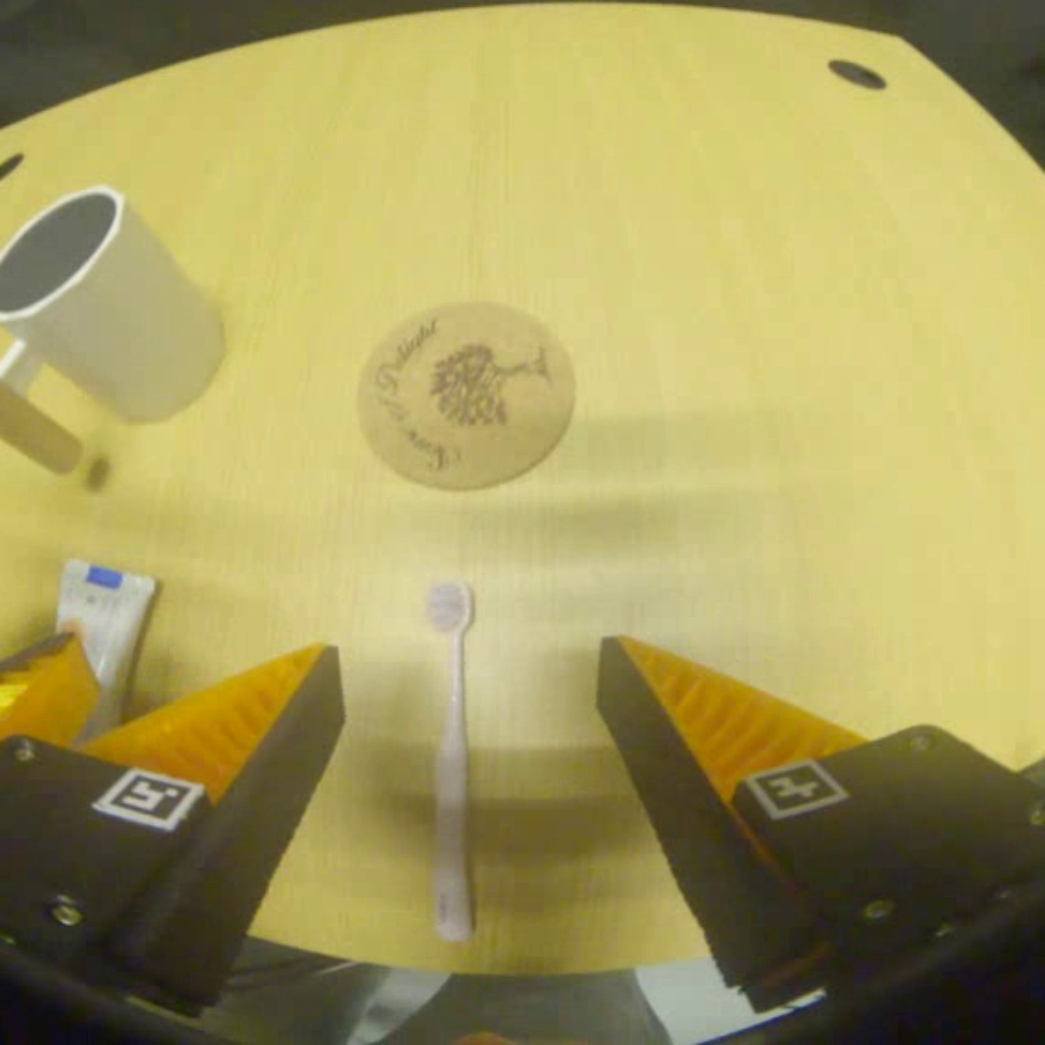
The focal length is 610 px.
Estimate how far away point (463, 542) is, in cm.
23.1
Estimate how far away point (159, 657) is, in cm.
22.2
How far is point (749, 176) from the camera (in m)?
0.30
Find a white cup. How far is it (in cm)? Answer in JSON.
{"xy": [89, 292], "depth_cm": 19.2}
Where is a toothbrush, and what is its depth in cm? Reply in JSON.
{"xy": [448, 596], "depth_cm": 22.1}
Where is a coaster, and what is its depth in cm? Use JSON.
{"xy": [465, 397], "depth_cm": 25.4}
